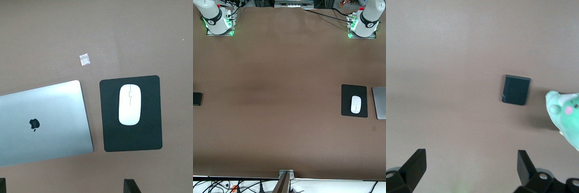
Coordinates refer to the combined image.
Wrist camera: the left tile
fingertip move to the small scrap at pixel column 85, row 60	Right: 0.032 metres, up: 0.162 metres, forward: 0.409 metres.
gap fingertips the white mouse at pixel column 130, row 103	0.427 metres.
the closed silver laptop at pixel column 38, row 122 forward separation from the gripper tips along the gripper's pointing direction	0.414 metres.
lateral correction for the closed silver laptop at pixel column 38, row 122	Left.
